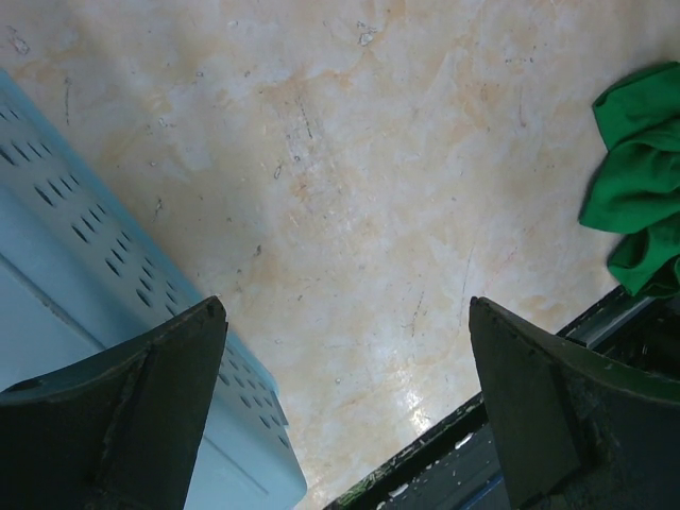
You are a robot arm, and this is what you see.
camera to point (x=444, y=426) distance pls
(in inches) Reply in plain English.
Its depth is about 12.6in.
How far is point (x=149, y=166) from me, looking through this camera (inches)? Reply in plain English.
Roughly 7.5in.
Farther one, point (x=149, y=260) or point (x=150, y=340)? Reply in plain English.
Point (x=149, y=260) is further.
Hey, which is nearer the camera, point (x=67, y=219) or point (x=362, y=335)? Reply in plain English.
Should be point (x=67, y=219).
